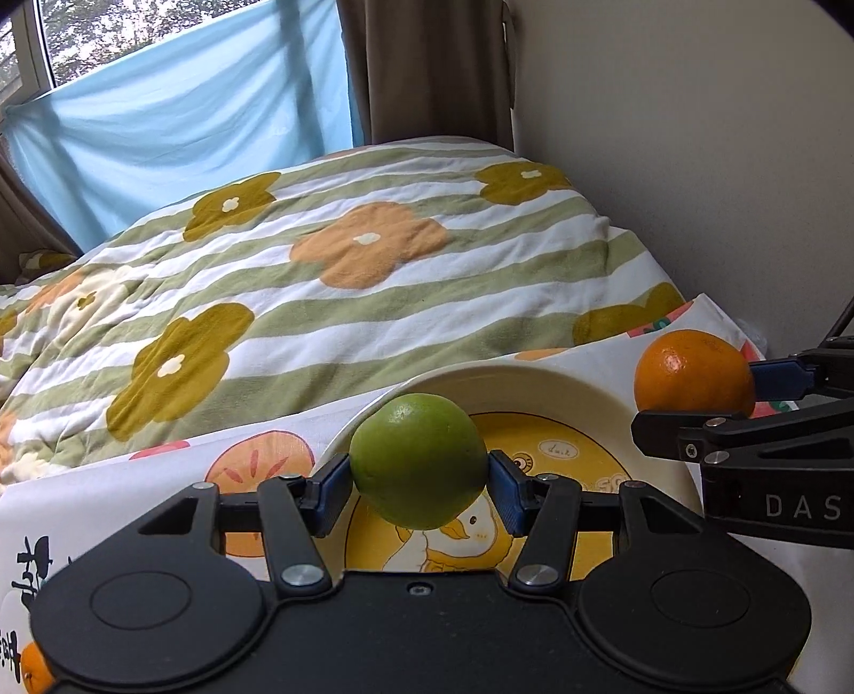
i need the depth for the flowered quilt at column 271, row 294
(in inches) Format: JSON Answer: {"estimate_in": 24.3}
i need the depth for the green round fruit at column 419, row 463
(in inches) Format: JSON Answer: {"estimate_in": 4.9}
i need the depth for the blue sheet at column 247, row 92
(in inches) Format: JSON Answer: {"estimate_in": 38.9}
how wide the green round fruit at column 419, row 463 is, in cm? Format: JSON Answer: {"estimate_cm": 4.6}
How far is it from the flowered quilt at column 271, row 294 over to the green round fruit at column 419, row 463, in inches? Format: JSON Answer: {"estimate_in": 22.5}
